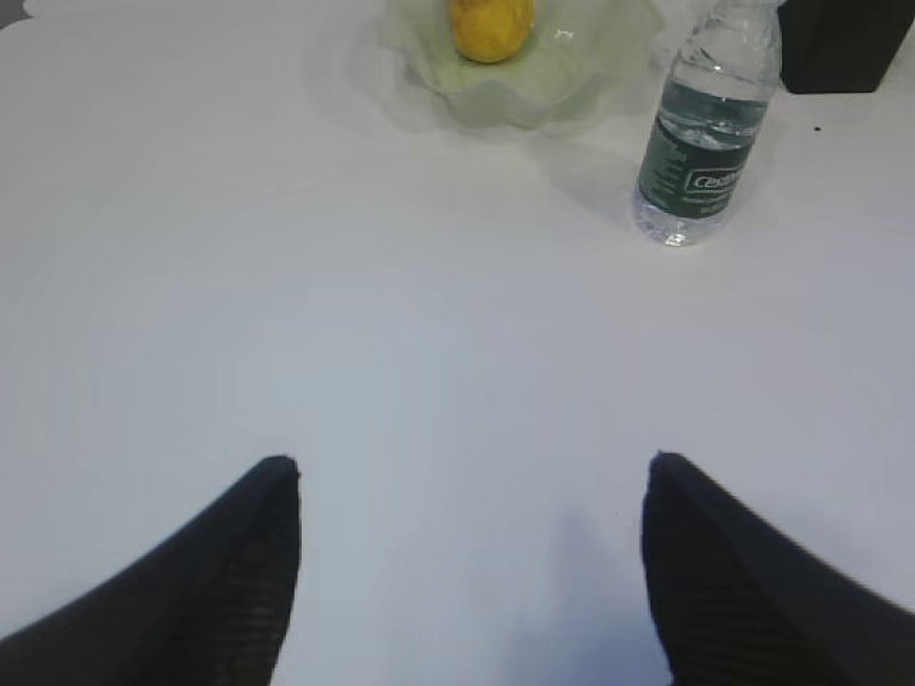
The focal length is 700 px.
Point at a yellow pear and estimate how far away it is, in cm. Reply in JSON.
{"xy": [491, 29], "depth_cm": 55.7}
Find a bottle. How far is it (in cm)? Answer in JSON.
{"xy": [722, 79], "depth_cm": 37.7}
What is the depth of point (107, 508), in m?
0.349
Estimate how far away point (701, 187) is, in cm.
42.2
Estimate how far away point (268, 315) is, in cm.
42.3
